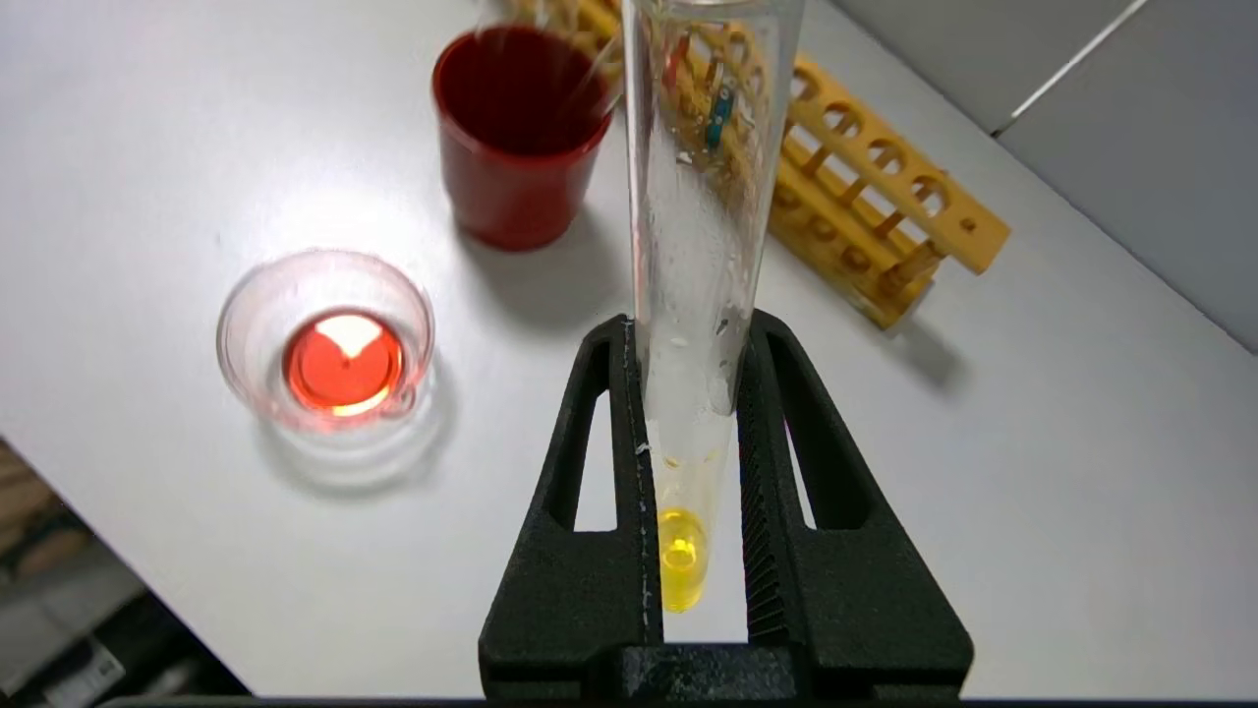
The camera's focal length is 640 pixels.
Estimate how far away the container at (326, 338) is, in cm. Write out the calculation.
Real span ≈ 8.4 cm
Opposite edges: (325, 250), (325, 433)
Span in pixels = 433 - 250 = 183 px
Depth = focal length × real span / span in pixels = 640 × 8.4 / 183 = 29.4 cm
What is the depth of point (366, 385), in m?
0.313
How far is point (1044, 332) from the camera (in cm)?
43.0
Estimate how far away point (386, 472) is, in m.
0.300
